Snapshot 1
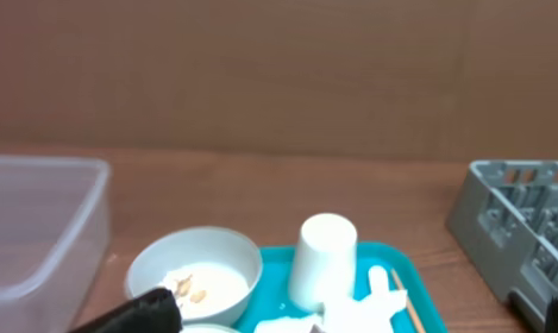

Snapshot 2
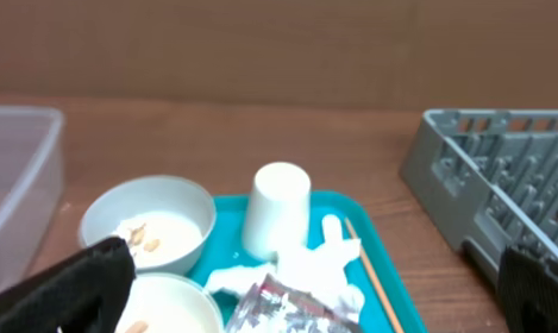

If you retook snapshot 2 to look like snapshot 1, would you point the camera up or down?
up
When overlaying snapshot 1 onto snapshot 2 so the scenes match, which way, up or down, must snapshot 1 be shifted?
up
